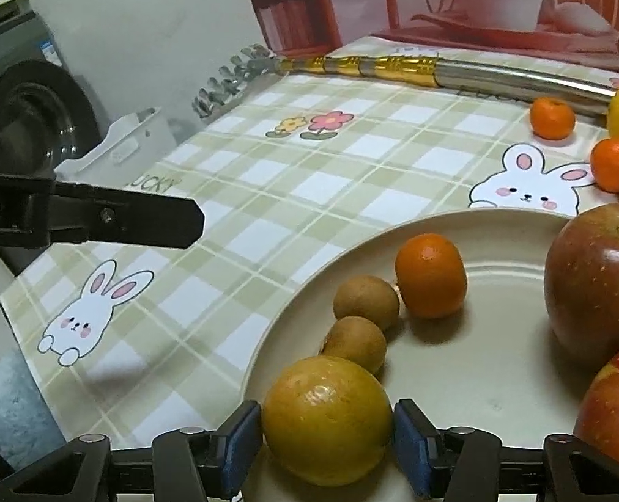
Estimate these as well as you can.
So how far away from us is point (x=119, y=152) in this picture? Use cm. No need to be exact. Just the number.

113

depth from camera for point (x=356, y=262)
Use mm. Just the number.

225

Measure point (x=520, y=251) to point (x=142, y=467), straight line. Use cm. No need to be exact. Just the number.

20

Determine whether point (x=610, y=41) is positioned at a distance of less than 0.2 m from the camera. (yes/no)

No.

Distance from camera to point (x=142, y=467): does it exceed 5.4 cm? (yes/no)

Yes.

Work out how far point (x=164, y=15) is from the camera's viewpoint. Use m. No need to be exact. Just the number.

1.22

